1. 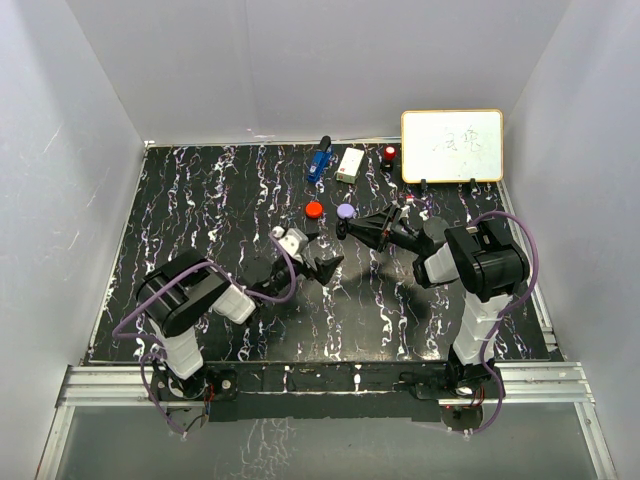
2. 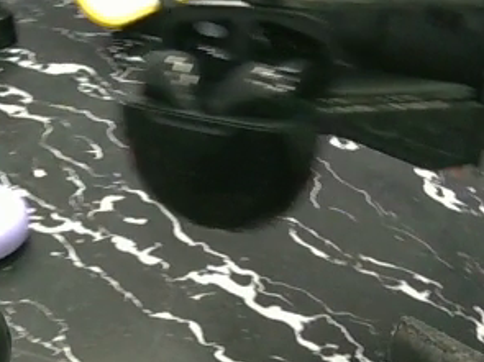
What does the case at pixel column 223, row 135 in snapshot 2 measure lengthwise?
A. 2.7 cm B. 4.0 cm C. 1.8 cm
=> B.
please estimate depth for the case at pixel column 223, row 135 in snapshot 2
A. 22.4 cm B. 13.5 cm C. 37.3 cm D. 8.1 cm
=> B.
